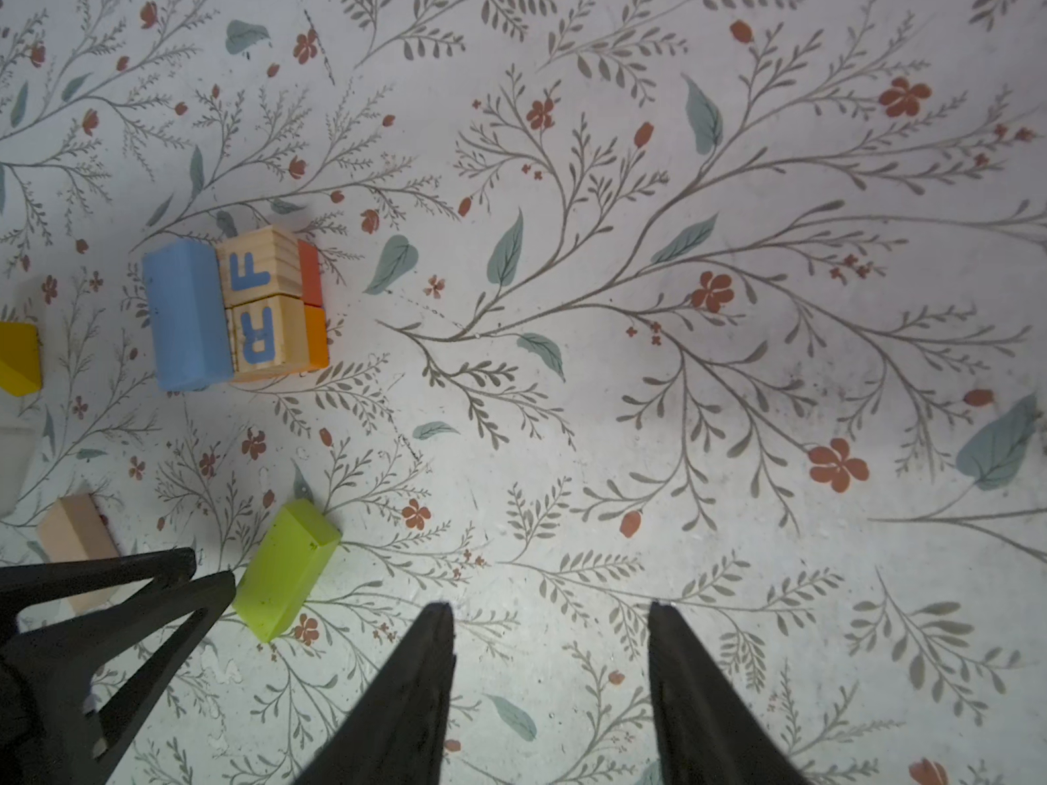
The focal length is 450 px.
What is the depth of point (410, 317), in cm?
21.6
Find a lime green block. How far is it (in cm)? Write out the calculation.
Location: (300, 541)
Edges: (251, 628), (317, 511)
Span in pixels = √((317 - 251)² + (628 - 511)²) = 134 px
Actual span ≈ 6.4 cm
Depth = focal length · actual span / span in pixels = 450 · 6.4 / 134 = 21.5 cm
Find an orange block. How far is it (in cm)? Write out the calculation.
Location: (310, 257)
Edges: (308, 243), (312, 305)
Span in pixels = √((312 - 308)² + (305 - 243)²) = 62 px
Actual span ≈ 3.1 cm
Depth = focal length · actual span / span in pixels = 450 · 3.1 / 62 = 22.5 cm
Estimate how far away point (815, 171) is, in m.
0.167
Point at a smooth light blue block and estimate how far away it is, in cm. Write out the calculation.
Location: (181, 270)
Edges: (176, 242), (198, 389)
Span in pixels = √((198 - 176)² + (389 - 242)²) = 149 px
Actual span ≈ 6.2 cm
Depth = focal length · actual span / span in pixels = 450 · 6.2 / 149 = 18.7 cm
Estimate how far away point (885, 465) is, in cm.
16.0
